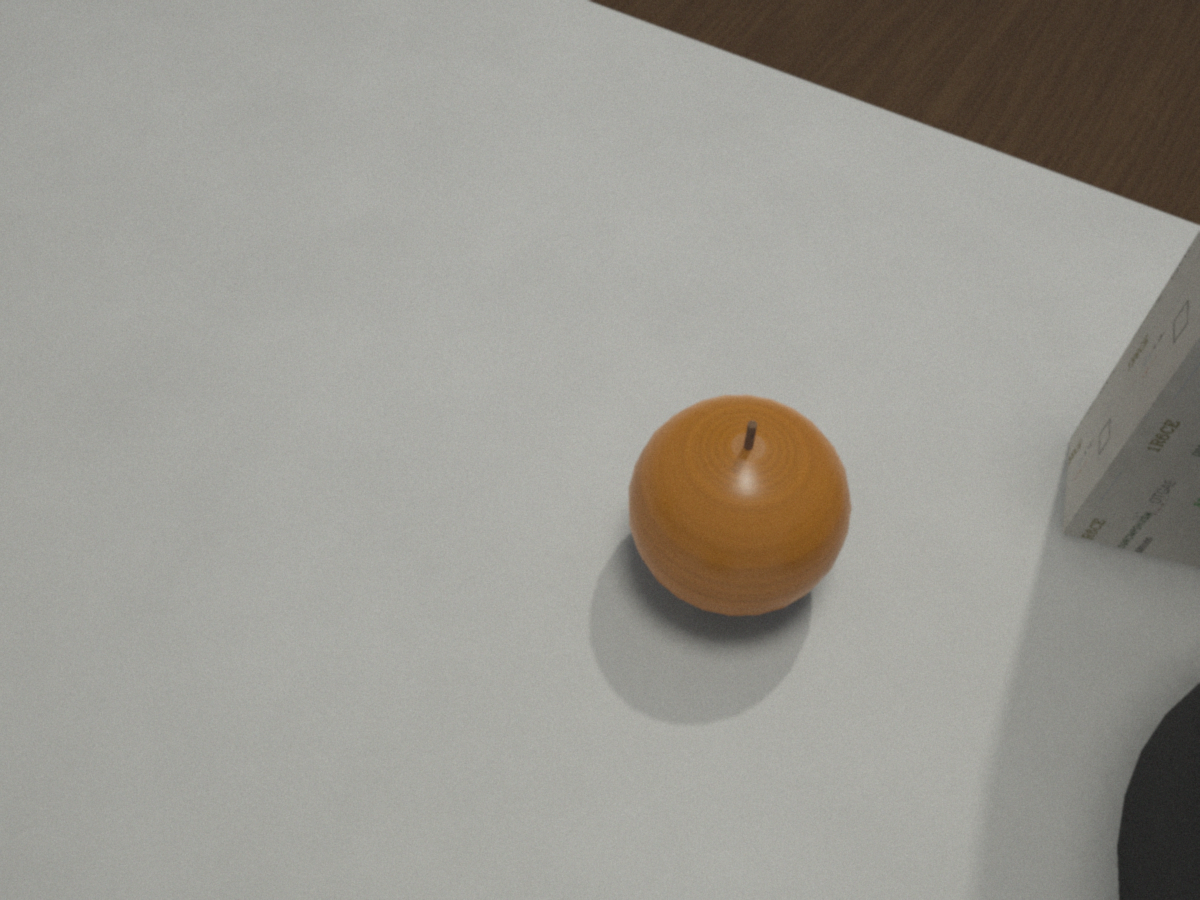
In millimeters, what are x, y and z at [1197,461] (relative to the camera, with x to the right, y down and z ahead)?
(162, 3, 283)

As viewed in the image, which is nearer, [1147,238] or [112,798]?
[112,798]

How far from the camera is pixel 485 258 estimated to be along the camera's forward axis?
0.40m

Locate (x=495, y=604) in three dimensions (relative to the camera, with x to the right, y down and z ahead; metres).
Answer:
(-0.032, 0.047, 0.316)

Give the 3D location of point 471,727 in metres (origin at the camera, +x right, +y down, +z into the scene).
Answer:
(-0.036, 0.078, 0.294)

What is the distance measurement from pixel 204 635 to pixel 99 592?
0.04 metres

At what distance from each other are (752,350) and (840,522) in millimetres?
105

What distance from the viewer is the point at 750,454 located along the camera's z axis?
0.902 ft

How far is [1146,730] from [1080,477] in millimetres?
76

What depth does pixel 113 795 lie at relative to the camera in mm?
285

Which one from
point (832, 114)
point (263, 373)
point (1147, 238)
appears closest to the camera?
point (263, 373)

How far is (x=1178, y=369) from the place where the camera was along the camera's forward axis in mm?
259

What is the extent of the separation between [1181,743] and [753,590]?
10.8 cm

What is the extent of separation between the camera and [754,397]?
29.6 cm

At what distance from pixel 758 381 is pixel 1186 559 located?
0.470ft

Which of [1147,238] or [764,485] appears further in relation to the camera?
[1147,238]

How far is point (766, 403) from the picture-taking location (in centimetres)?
29.1

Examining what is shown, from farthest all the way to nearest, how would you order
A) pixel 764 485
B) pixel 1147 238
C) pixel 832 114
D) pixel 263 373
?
pixel 832 114, pixel 1147 238, pixel 263 373, pixel 764 485

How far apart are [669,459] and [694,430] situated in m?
0.01

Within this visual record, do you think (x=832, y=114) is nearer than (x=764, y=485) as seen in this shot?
No

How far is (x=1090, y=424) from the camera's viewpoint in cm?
32.6

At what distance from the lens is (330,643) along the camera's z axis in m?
0.31

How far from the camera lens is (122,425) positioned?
1.168 feet
